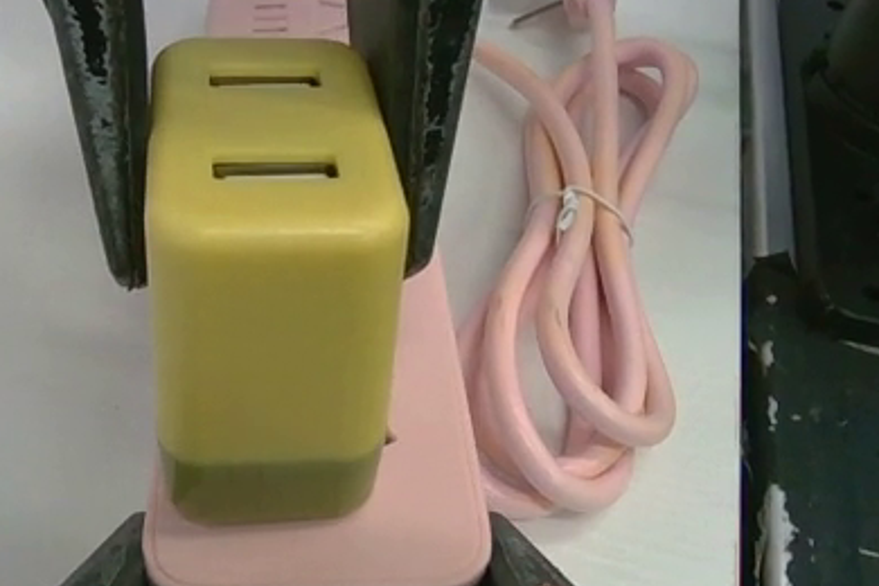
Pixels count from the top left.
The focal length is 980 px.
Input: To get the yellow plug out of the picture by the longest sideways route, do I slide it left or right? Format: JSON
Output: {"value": "right"}
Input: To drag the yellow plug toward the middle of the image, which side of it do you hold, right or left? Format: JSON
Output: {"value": "right"}
